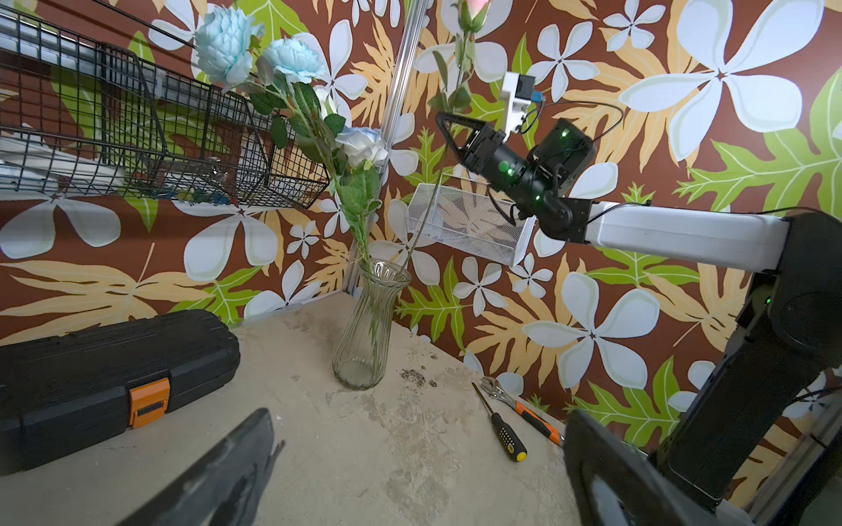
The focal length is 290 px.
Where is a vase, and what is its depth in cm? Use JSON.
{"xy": [361, 353], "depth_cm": 53.0}
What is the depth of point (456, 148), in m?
0.448
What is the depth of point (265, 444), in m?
0.090
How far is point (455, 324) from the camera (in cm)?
81.7
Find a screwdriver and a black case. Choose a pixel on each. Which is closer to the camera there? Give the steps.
Screwdriver: pixel (513, 446), depth ~ 50.8 cm
Black case: pixel (77, 371), depth ~ 33.7 cm
Compare the depths: 33.7 < 50.8
Closer to the camera: black case
